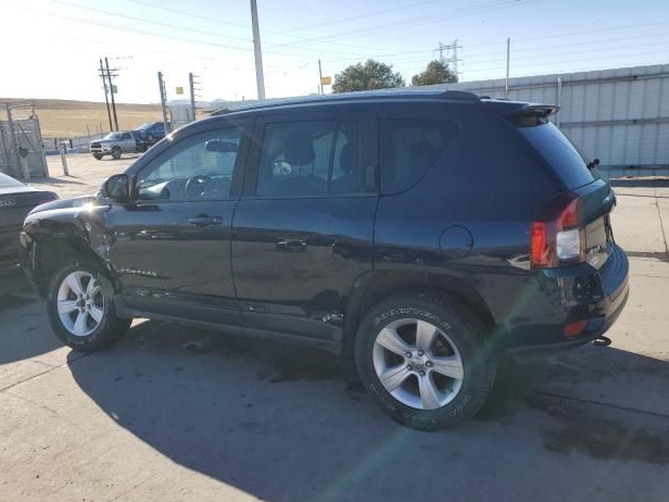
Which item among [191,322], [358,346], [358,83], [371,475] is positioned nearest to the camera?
[371,475]

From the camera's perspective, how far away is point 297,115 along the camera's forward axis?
365 centimetres

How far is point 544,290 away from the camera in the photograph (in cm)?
285

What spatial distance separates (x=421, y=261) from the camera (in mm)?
3074

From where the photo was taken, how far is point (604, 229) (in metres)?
3.37

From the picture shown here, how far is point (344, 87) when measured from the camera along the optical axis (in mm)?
54251

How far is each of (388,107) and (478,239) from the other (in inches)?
40.3

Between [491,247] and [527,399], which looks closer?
[491,247]

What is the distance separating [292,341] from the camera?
3704 mm

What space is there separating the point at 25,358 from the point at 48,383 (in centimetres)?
71

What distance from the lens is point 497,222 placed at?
290 centimetres

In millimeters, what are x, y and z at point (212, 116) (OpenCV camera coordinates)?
(-917, -1007, 4100)

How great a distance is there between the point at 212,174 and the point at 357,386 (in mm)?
1874

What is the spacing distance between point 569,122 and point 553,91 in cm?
97

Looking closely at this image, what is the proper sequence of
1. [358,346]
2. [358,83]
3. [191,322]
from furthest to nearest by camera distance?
[358,83] → [191,322] → [358,346]

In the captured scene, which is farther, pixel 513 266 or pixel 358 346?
pixel 358 346

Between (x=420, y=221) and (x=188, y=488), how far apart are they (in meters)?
1.90

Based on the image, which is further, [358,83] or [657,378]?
[358,83]

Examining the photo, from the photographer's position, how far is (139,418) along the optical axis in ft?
11.7

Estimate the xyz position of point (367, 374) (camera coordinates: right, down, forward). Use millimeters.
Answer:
(206, 765, 3387)

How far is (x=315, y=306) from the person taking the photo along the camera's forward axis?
353cm

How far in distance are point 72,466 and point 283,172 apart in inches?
85.6

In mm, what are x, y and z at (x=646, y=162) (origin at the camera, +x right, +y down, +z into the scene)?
(8330, -2362, 14567)
